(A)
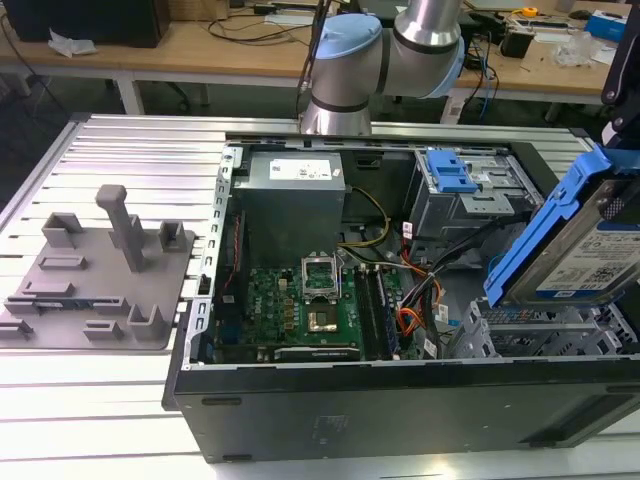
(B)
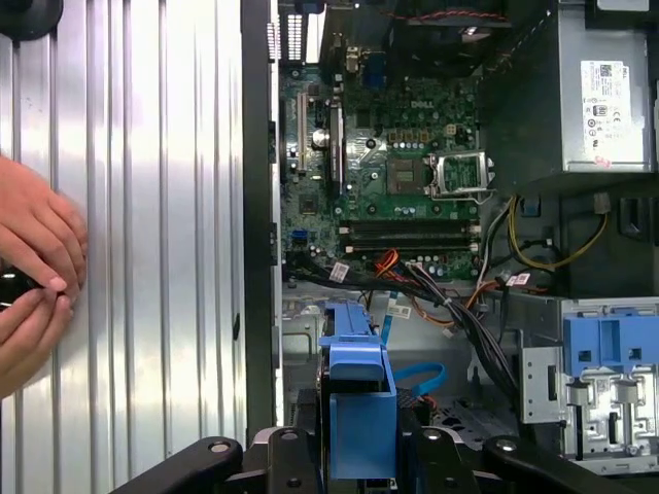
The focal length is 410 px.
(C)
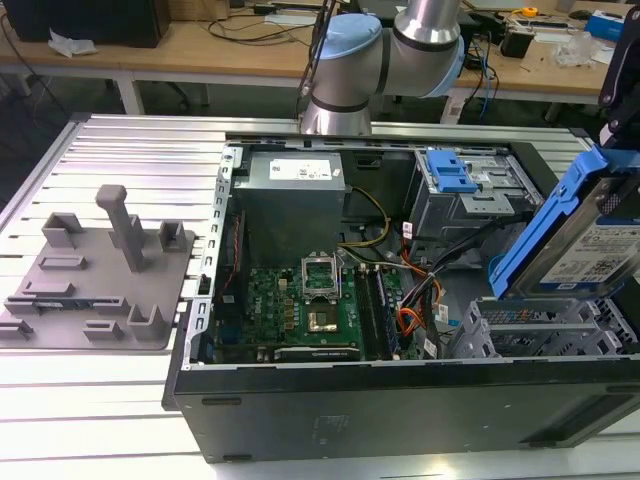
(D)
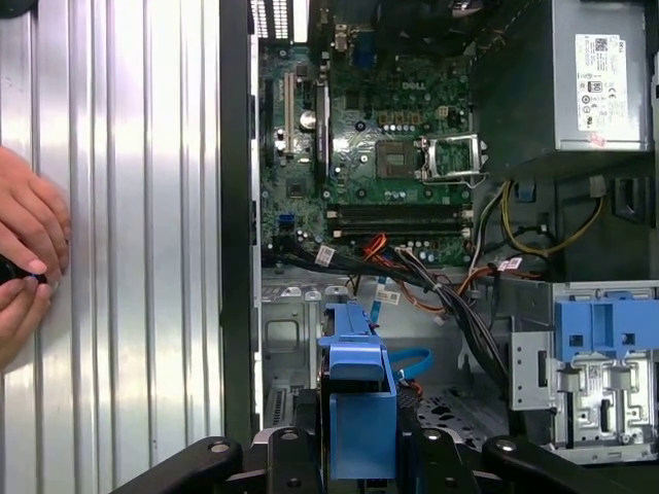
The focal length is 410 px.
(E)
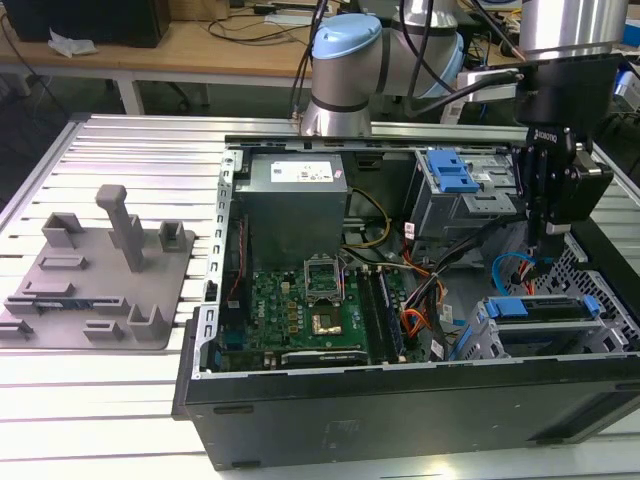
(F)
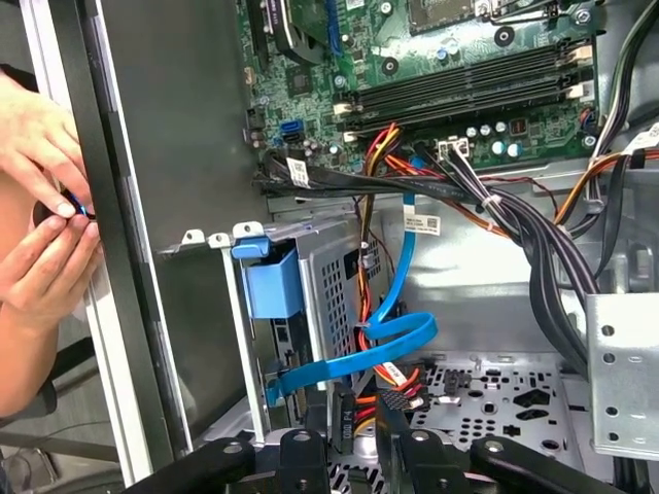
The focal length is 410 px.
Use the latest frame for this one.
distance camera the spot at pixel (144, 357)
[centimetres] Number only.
21.6

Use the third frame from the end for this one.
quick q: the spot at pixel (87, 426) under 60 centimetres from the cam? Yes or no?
yes

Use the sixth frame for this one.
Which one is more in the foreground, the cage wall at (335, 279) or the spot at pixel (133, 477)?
cage wall at (335, 279)

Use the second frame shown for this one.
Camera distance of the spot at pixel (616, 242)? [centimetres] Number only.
39.6

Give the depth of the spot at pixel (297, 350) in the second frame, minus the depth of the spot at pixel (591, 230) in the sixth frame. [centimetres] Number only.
23.2

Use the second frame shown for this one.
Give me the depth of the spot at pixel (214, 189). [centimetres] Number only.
46.7

